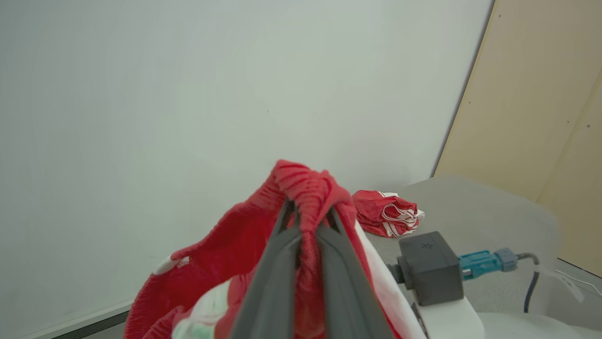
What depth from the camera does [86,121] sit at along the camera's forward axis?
1.557 feet

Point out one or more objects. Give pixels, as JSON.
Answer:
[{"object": "black box", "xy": [429, 268]}]

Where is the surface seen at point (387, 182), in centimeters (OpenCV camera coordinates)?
(49.6, 7.6, 138.5)

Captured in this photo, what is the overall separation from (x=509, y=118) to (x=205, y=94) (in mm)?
1716

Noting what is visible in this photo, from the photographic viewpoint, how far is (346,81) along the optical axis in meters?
0.903

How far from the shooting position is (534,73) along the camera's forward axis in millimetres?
1311

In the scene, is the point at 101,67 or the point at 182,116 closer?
the point at 101,67

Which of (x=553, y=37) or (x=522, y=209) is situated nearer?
(x=522, y=209)

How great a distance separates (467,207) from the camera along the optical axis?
82.4 cm

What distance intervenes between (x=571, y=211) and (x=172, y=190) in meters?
1.942

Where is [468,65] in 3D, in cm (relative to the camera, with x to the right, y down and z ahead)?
(108.1, -67.7, 154.6)

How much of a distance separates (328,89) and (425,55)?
2.185ft

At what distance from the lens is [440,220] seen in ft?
2.384

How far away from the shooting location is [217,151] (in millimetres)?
674

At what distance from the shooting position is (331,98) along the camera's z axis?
0.883 meters

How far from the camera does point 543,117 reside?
130.8cm

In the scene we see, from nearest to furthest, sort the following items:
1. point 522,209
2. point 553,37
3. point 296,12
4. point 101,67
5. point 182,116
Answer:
point 101,67, point 182,116, point 296,12, point 522,209, point 553,37

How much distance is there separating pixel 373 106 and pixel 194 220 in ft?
2.737
